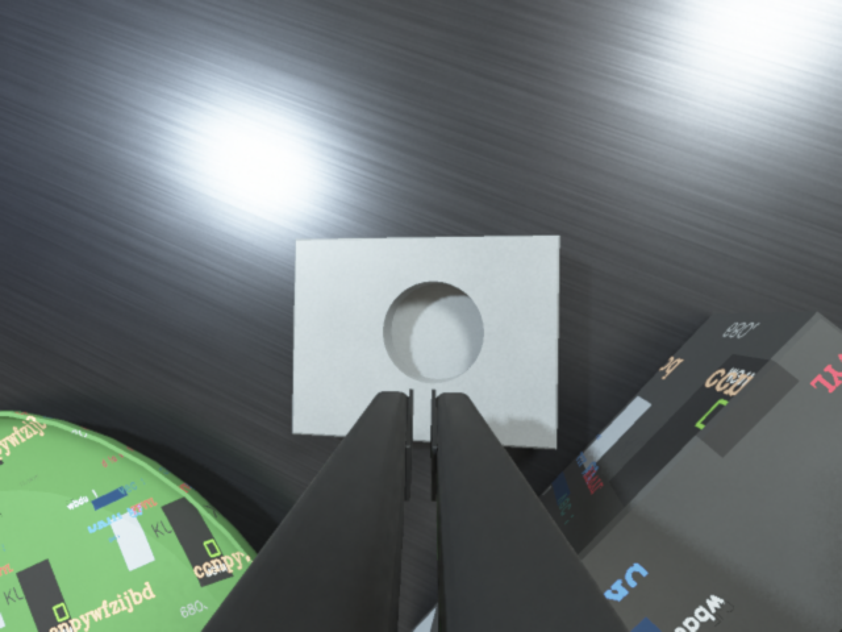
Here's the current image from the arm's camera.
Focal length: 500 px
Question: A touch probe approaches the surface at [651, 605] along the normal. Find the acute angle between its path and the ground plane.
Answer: 90°

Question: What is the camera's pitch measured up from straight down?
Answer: 10°

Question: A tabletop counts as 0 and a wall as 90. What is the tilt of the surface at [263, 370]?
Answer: 0°

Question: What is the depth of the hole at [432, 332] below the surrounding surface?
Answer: 1 centimetre

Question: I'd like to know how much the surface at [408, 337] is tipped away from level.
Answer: 0°

